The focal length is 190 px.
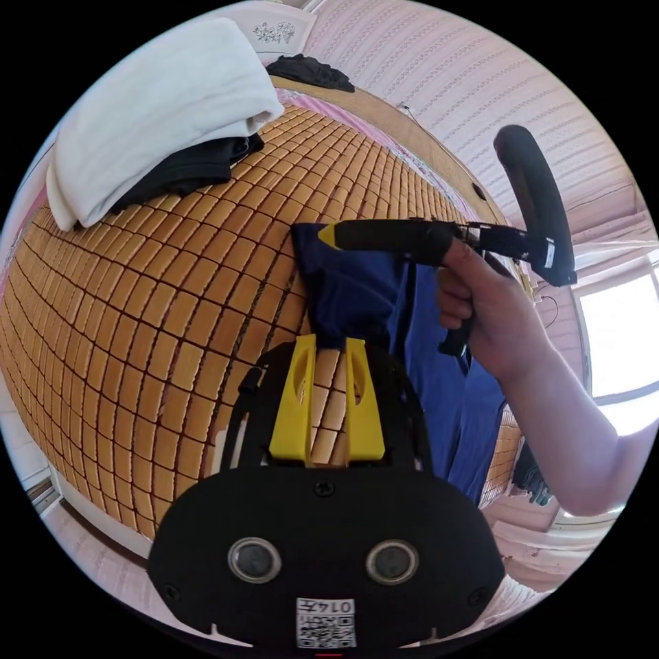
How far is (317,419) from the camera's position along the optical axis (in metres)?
0.209

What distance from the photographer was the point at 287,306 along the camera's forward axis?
0.719 feet

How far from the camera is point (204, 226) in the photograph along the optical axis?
190 millimetres

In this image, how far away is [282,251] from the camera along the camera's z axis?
229mm

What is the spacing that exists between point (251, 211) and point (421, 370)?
349 millimetres

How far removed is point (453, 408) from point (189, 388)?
1.404 feet

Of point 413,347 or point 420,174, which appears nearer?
point 413,347

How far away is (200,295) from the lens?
177 mm

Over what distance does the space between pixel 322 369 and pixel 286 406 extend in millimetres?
145

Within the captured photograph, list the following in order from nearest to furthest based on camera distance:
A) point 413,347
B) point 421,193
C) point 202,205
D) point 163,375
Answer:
point 163,375, point 202,205, point 413,347, point 421,193

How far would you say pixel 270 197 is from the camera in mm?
229

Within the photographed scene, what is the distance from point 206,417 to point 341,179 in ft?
1.415

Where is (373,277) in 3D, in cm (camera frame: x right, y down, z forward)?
(6.0, -8.5, 26.5)

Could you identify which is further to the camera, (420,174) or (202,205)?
(420,174)

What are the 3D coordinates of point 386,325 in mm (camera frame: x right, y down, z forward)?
(78, -17, 268)

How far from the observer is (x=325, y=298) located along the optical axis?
0.757 ft

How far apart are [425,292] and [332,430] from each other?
0.281m

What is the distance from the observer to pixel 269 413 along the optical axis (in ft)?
0.238

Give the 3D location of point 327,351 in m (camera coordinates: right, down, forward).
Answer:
(-0.004, 0.017, 0.227)

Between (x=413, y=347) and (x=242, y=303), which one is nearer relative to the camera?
(x=242, y=303)

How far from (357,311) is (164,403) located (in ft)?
0.807

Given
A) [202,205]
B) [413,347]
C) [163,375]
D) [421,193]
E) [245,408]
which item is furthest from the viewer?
[421,193]

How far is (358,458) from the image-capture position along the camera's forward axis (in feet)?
0.197
